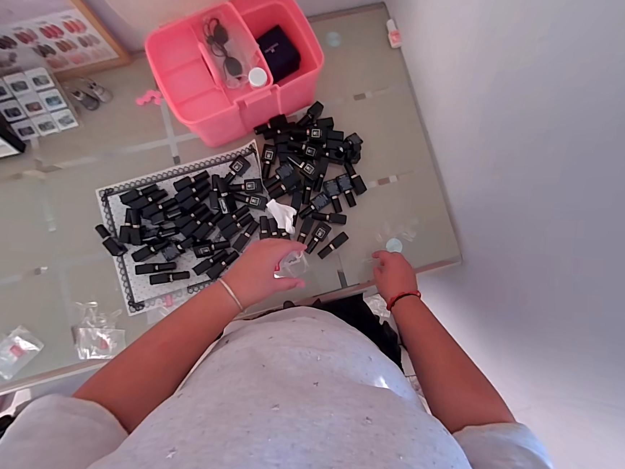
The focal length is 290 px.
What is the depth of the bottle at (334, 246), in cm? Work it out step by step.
Edges: (319, 257), (346, 234)
Physical size ~ 8.1 cm
Size in pixels = sqrt((346 - 319)**2 + (257 - 234)**2) = 35 px
Depth = focal length * physical size / size in pixels = 290 * 8.1 / 35 = 67.1 cm
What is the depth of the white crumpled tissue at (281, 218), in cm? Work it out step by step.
Edges: (270, 200), (294, 233)
Physical size ~ 9.2 cm
Size in pixels = sqrt((294 - 270)**2 + (233 - 200)**2) = 41 px
Depth = focal length * physical size / size in pixels = 290 * 9.2 / 41 = 65.1 cm
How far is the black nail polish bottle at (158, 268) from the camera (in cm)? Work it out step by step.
Edges: (135, 270), (176, 265)
Physical size ~ 9.2 cm
Size in pixels = sqrt((176 - 135)**2 + (270 - 265)**2) = 41 px
Depth = focal length * physical size / size in pixels = 290 * 9.2 / 41 = 65.1 cm
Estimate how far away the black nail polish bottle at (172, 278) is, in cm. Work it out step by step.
Edges: (149, 280), (190, 274)
Physical size ~ 9.1 cm
Size in pixels = sqrt((190 - 149)**2 + (280 - 274)**2) = 41 px
Depth = focal length * physical size / size in pixels = 290 * 9.1 / 41 = 64.4 cm
